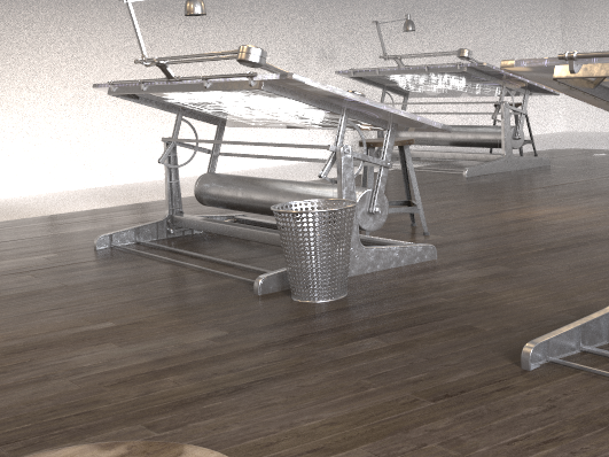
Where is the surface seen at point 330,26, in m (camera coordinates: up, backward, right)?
(2.09, -10.41, 0.27)

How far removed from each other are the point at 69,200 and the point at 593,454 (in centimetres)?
647

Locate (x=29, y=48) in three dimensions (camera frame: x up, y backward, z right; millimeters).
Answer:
(1539, -8713, -2356)

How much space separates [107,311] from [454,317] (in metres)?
1.41

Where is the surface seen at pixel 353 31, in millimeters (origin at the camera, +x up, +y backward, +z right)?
(2073, -10575, 519)

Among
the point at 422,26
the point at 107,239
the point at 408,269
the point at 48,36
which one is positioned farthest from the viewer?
the point at 422,26

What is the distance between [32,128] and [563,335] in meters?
6.60

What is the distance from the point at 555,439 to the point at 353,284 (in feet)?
6.40

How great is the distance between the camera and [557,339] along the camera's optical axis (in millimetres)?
3101

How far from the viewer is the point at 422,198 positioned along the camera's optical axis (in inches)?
276

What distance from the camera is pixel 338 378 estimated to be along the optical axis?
3.07 meters

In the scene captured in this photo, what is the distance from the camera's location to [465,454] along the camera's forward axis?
242 cm

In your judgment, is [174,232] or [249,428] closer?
[249,428]

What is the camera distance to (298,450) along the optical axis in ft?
8.26

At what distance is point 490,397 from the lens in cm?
280

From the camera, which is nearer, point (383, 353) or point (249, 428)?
point (249, 428)

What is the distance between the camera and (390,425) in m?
2.64

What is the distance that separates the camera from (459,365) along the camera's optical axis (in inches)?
122

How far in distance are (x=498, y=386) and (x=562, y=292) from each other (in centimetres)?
119

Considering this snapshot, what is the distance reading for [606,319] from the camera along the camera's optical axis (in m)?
3.21

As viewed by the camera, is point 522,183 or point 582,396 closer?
point 582,396

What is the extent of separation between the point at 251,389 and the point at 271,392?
0.07 metres

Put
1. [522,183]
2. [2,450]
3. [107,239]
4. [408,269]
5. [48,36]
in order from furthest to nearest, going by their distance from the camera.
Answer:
[48,36] → [522,183] → [107,239] → [408,269] → [2,450]
